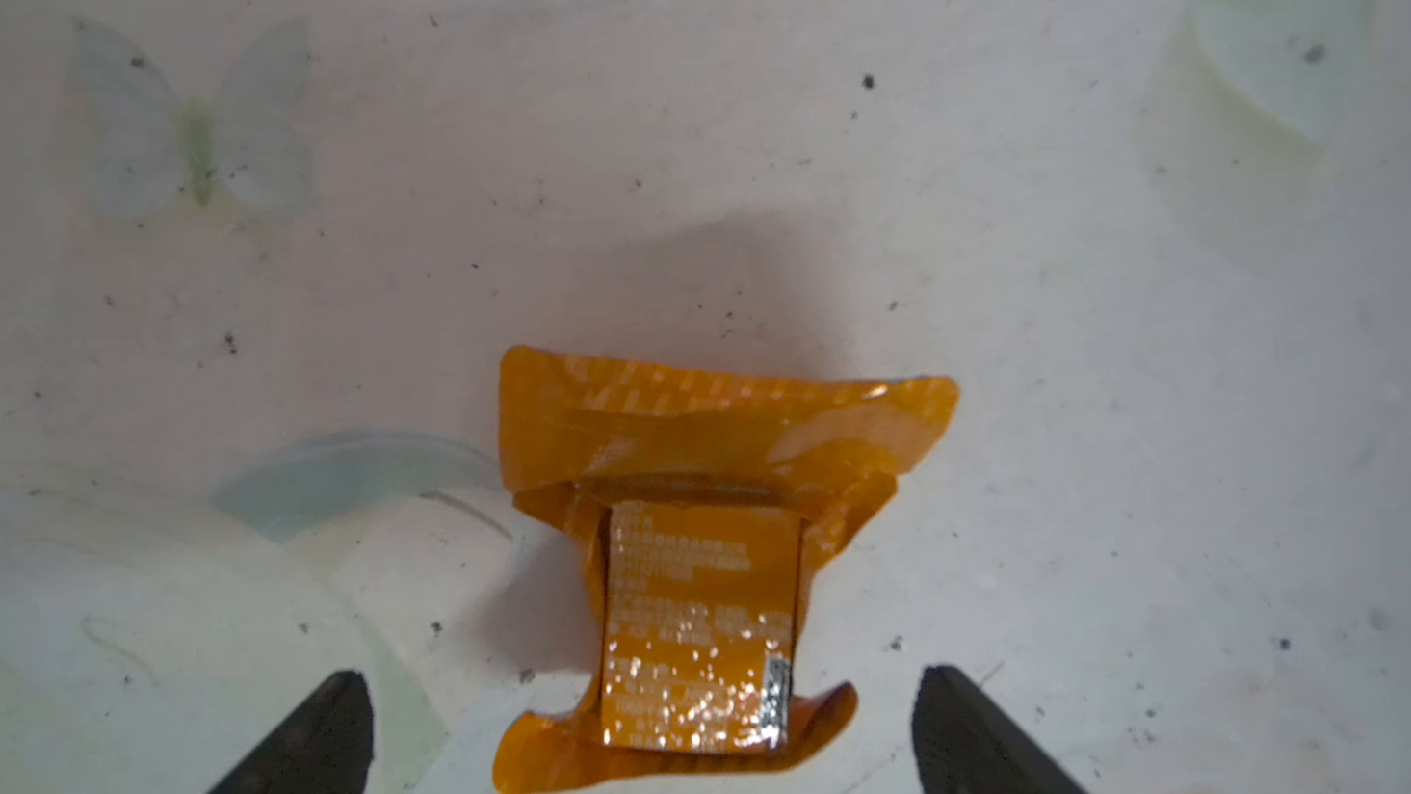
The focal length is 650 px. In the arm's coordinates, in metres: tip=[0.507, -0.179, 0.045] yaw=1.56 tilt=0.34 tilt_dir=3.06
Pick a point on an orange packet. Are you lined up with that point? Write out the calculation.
Orange packet: at (701, 584)
Going straight down, the gripper lands at: (651, 674)
Offset right in the picture ≈ 0.009 m
Offset up in the picture ≈ 0.013 m
Picture right, in the arm's axes = (cos(yaw), sin(yaw)) = (cos(1.56), sin(1.56)) = (0.011, 1.000)
Picture up, in the arm's axes = (-sin(yaw), cos(yaw)) = (-1.000, 0.011)
Move = offset right × picture right + offset up × picture up = 0.009 × (0.011, 1.000) + 0.013 × (-1.000, 0.011) = (-0.013, 0.009) m
Goal = tip + move = (0.507, -0.179) + (-0.013, 0.009) = (0.494, -0.170) m
Distance to move = √((-0.013)² + 0.009²) = 0.016 m
Lined up (within 0.02 m)? 0.016 < 0.02, so yes
